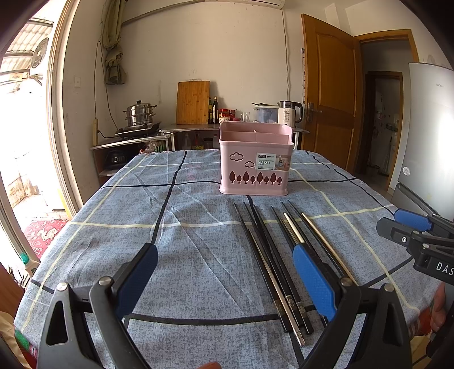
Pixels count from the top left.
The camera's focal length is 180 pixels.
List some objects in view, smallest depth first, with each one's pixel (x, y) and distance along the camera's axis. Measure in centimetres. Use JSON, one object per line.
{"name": "black chopstick", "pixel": [285, 321], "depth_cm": 12.8}
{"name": "black chopstick", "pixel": [301, 317], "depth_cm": 12.8}
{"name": "pink plastic basket", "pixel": [255, 159], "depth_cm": 32.1}
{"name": "wooden door", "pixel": [334, 81], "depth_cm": 112.6}
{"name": "electric kettle", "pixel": [286, 112], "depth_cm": 118.5}
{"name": "clear plastic container", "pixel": [264, 113], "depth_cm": 139.3}
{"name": "wooden cutting board", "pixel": [193, 98], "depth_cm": 142.0}
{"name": "dark glass bottle", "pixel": [215, 105], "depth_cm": 147.2}

